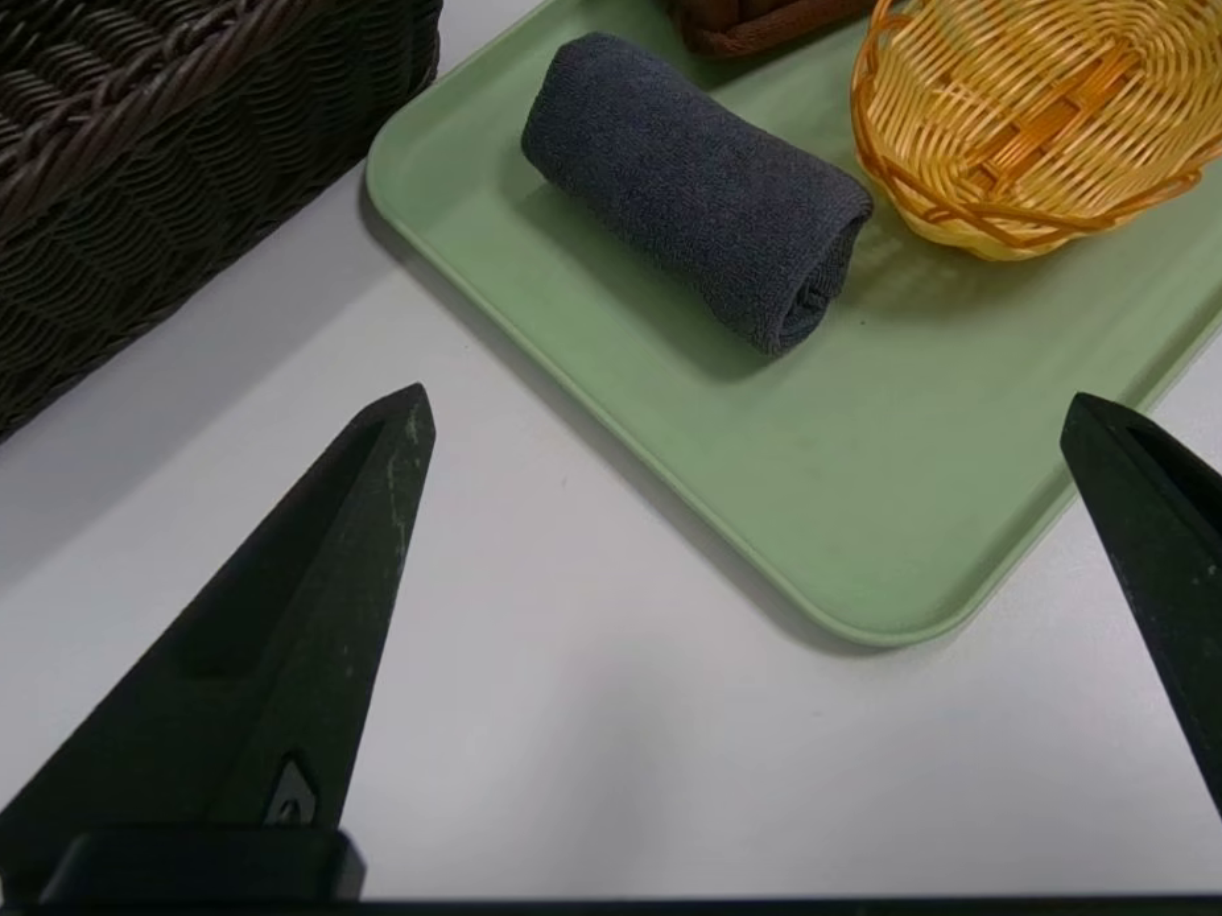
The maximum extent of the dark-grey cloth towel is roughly 11.8 centimetres.
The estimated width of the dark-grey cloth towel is 5.0 centimetres.
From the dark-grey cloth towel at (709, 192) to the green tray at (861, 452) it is 9.4 centimetres.
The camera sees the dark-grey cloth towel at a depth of 25.5 centimetres.
